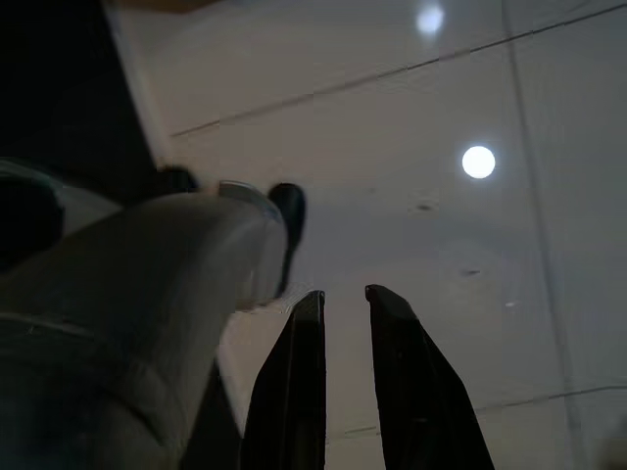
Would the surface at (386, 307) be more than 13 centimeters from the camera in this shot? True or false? false
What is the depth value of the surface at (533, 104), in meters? 0.556 meters
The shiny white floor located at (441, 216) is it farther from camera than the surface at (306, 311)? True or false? true
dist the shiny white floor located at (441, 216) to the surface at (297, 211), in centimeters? 21.5 centimeters
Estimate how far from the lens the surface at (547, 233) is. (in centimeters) 58.9 centimeters
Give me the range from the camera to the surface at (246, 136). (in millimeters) 599 millimeters
